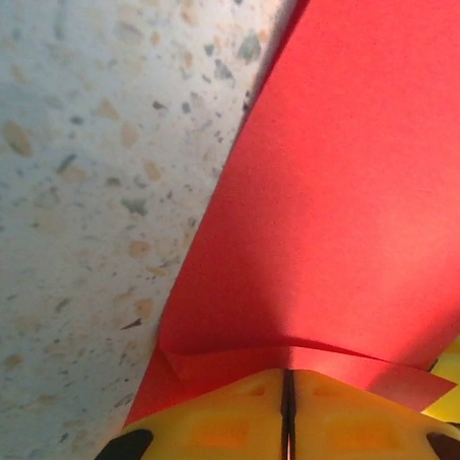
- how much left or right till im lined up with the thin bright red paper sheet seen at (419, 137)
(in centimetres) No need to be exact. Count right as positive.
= +2
